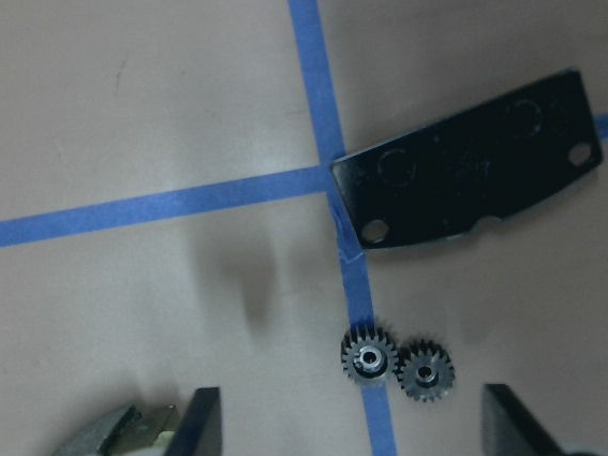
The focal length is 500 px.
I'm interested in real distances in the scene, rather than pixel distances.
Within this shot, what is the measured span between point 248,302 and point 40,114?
105 mm

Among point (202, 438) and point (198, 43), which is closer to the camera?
point (202, 438)

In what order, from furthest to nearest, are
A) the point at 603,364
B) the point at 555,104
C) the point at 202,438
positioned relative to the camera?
1. the point at 603,364
2. the point at 555,104
3. the point at 202,438

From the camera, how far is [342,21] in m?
0.174

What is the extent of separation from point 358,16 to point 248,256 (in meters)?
0.096

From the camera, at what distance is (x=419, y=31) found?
0.173 meters

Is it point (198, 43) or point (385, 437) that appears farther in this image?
point (385, 437)

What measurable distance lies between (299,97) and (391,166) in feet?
0.138

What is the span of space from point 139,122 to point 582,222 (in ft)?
0.552

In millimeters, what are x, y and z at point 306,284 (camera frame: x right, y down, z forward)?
(1, 22, 193)

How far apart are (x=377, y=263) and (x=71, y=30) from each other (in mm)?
141

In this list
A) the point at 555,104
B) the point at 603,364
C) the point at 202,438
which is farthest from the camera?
the point at 603,364

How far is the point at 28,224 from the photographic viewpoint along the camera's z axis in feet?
0.635

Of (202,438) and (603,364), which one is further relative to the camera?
(603,364)

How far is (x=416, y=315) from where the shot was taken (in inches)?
7.61

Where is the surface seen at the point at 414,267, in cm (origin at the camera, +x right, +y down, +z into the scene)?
(4.2, 1.5, 19.0)

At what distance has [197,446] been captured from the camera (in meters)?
0.118

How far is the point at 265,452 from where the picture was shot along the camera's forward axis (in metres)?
0.208

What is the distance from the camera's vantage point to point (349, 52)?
176mm

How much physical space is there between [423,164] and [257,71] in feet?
0.222

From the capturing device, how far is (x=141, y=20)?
0.581 ft

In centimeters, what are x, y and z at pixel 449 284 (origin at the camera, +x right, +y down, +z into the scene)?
(5.6, 2.2, 19.0)

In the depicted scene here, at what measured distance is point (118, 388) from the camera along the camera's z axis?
20.5 cm
